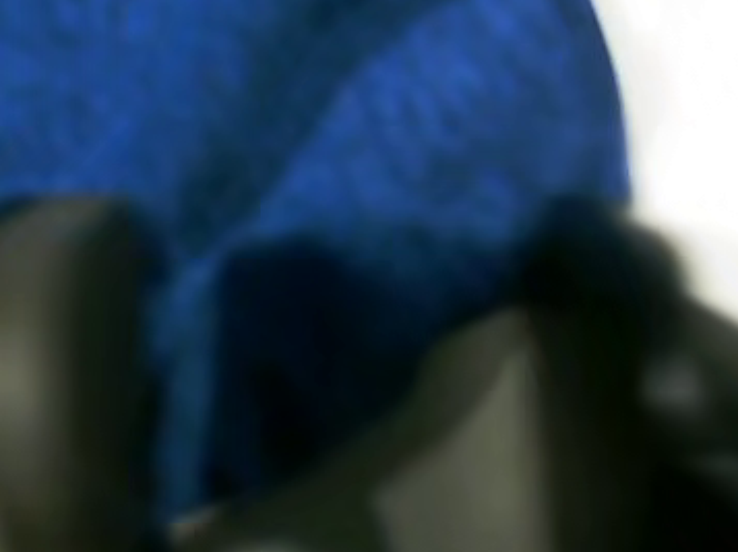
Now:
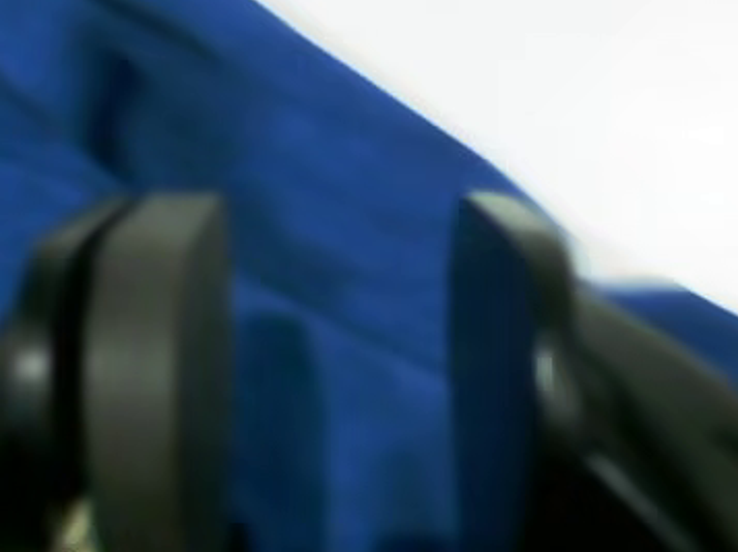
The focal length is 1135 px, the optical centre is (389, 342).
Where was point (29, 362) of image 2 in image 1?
on the gripper
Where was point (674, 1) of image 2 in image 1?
out of view
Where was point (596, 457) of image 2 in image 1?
on the gripper
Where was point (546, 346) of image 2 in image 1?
on the gripper
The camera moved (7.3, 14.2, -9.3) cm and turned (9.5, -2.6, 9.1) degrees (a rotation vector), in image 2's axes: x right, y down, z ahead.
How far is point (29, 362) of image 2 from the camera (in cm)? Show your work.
Same point in image 1: it moves with the camera, so can't triangulate
Estimated depth ≈ 8.5 cm
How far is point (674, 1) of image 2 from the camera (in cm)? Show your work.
Same point in image 1: out of view, so can't triangulate
Estimated depth ≈ 17.0 cm
